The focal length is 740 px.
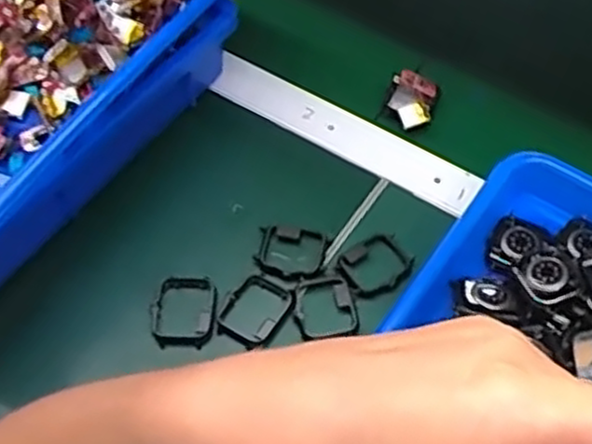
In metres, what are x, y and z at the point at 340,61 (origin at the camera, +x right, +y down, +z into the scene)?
(0.101, -0.352, 1.647)

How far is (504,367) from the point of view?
0.187 m

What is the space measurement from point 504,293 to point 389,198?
11.7 centimetres

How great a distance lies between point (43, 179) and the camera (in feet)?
1.460

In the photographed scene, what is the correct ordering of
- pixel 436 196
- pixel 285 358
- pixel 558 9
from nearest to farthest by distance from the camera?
pixel 285 358
pixel 436 196
pixel 558 9

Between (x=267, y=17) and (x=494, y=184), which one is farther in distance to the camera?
(x=267, y=17)

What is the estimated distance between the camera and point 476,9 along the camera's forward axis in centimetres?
167.7

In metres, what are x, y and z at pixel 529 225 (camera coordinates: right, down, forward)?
(0.151, 0.002, 0.469)

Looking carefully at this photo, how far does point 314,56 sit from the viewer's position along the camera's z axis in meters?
1.580

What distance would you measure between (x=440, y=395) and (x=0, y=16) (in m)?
0.440

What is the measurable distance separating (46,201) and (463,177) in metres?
0.279

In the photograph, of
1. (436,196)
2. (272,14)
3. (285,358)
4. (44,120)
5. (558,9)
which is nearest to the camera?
(285,358)

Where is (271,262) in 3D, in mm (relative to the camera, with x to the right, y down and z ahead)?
(-15, 27, 490)

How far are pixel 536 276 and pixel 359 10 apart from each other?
4.102ft

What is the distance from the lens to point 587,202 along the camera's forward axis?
0.478 metres

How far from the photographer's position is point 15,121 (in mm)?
485

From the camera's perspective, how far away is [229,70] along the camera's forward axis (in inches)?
22.98

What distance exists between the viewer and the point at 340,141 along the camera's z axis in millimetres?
553

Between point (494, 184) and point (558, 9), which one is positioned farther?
point (558, 9)

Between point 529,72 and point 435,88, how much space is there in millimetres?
1217

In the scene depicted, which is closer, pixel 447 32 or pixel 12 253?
pixel 12 253

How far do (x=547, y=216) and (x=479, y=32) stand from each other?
1.332 metres

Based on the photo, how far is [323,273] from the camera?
485 mm
